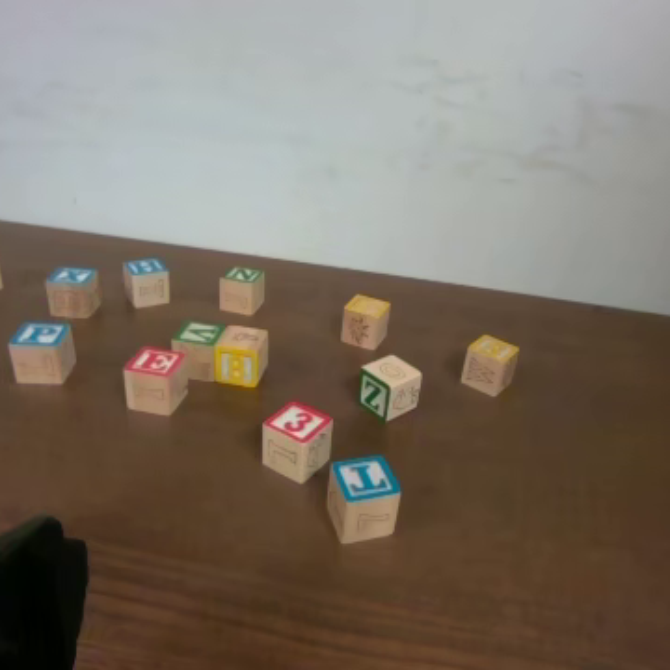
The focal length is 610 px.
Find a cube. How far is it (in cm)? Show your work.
Position in the image: (363, 484)
Edge pixels: (357, 458), (370, 539)
Size in pixels = sqrt((370 - 357)^2 + (539 - 458)^2) = 82 px
Actual size: about 4.2 cm
Depth = focal length * actual size / size in pixels = 610 * 4.2 / 82 = 31.2 cm
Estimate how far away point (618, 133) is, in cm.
54.2
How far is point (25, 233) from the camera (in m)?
0.622
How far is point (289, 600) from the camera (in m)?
0.283
